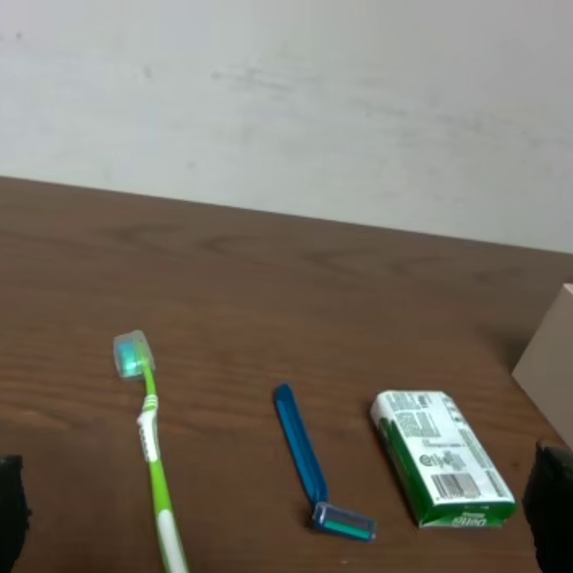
If you traced a finger across the picture starting from its left side, would it hit the green packet @ 458,492 after the green toothbrush @ 135,361?
Yes.
Would the green toothbrush @ 135,361 have to move leftward in the picture to reach its centre?
No.
Suppose you trimmed away the left half of the picture. Would most of the green packet @ 458,492 remain?
Yes.
